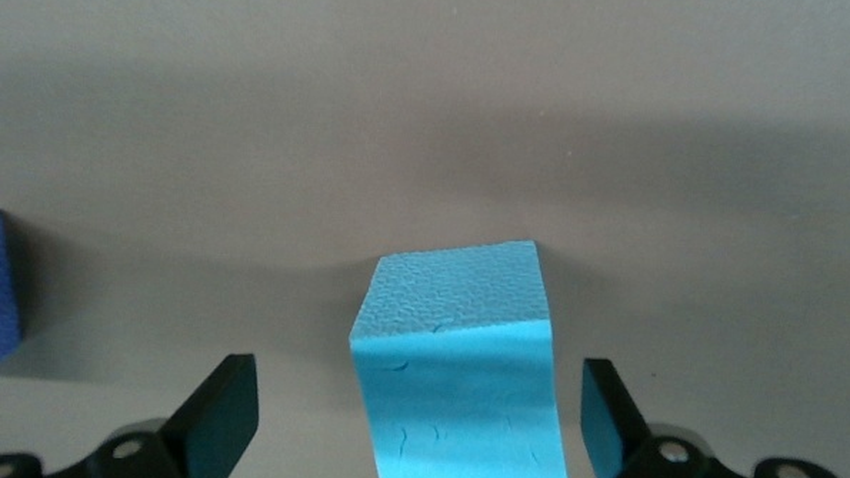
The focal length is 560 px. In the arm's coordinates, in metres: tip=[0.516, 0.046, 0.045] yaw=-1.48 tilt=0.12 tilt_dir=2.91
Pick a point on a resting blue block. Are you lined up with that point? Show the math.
Resting blue block: pixel (452, 331)
Going straight down, the gripper lands at: (424, 370)
Error right in the image ≈ 0.009 m
Error up in the image ≈ 0.017 m
Image right, in the arm's axes = (cos(yaw), sin(yaw)) = (cos(-1.48), sin(-1.48)) = (0.091, -0.996)
Image up, in the arm's axes = (-sin(yaw), cos(yaw)) = (0.996, 0.091)
Move = error right × image right + error up × image up = 0.009 × (0.091, -0.996) + 0.017 × (0.996, 0.091) = (0.018, -0.007) m
New position = tip + move = (0.516, 0.046) + (0.018, -0.007) = (0.534, 0.039) m
Length of the move = √(0.018² + (-0.007)²) = 0.019 m
Lined up (within 0.02 m)? 0.019 < 0.02, so yes
